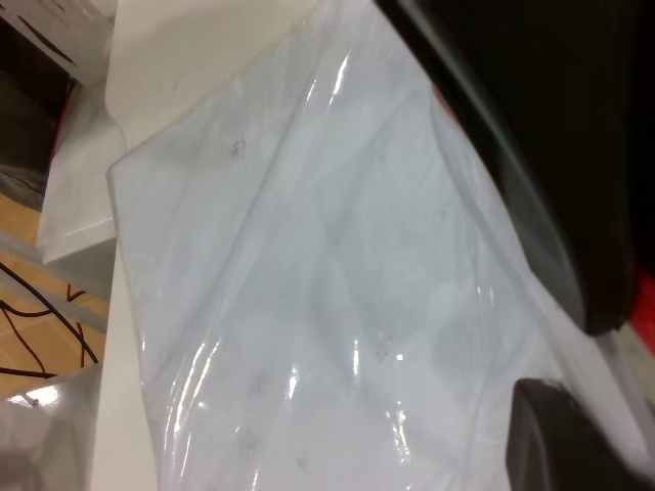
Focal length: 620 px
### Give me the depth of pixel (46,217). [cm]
As far as I can tell, pixel (46,217) is 102.6 cm from the camera.

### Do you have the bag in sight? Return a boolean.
true

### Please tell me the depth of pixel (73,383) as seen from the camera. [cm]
Pixel (73,383) sits 70.0 cm from the camera.

